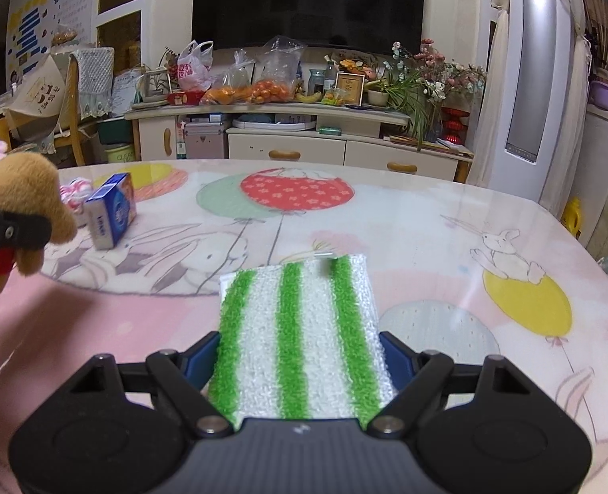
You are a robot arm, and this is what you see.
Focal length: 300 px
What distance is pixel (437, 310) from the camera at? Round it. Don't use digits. Eighteen centimetres.
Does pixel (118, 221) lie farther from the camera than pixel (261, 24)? No.
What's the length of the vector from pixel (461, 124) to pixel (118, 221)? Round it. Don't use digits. One hundred fifty-two centimetres.
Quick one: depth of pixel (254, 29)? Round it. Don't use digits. One hundred fourteen centimetres.
